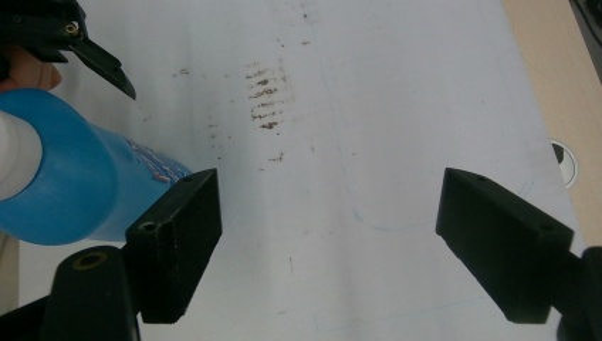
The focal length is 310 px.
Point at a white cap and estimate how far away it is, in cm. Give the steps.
Pixel: (19, 138)
Endpoints: (21, 120), (21, 191)
Apparent span = 191 - 120 = 71 px
Real span ≈ 2.6 cm
Depth = focal length × real span / apparent span = 310 × 2.6 / 71 = 11.4 cm
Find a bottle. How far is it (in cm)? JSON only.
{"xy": [84, 179], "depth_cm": 12.8}
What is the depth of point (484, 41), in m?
0.319
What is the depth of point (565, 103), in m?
0.324
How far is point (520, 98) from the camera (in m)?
0.307
